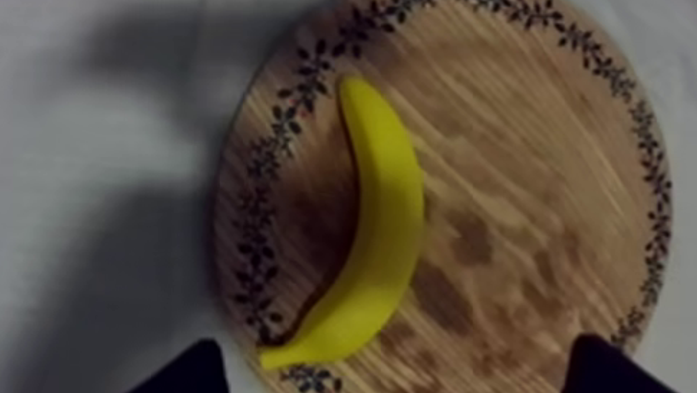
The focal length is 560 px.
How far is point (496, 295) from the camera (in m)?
0.326
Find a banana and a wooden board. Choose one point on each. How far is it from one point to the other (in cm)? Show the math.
Banana: at (381, 235), depth ≈ 25.8 cm
Wooden board: at (539, 177), depth ≈ 33.1 cm
Offset across the image ≈ 9.6 cm
Depth offset = 33.1 - 25.8 = 7.3 cm
Total distance = √(offset across the image² + depth offset²) = √(9.6² + 7.3²) = 12.1 cm
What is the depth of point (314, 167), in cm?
27.2
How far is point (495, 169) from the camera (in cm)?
31.8
